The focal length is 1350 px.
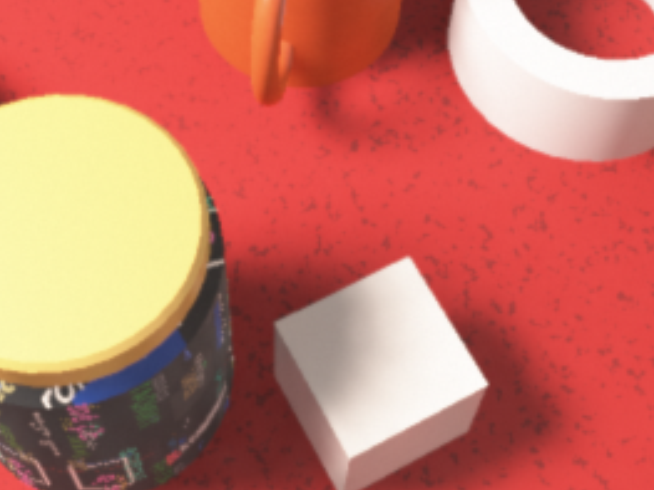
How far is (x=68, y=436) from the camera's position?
388 mm

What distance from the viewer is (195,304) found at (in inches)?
14.70

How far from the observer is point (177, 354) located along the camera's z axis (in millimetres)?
371

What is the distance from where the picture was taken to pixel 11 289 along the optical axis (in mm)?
356

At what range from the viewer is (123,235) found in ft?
1.193

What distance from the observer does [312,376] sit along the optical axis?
429 millimetres

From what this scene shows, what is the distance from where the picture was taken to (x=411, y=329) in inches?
17.21

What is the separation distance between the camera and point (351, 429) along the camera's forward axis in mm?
423

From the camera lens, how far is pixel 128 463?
423 millimetres
